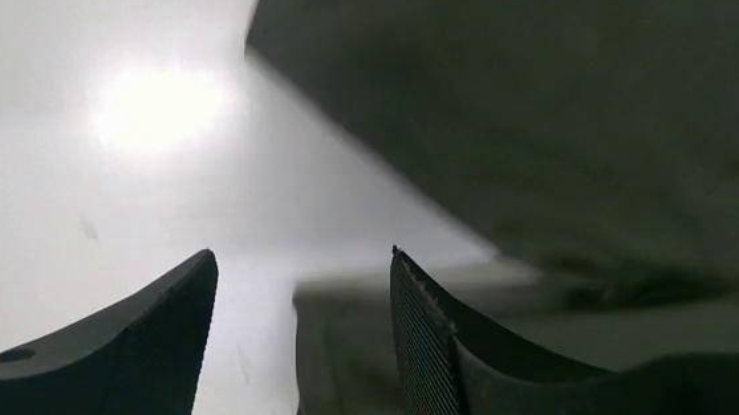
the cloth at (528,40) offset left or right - 98 mm to the right
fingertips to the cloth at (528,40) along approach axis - 121 mm
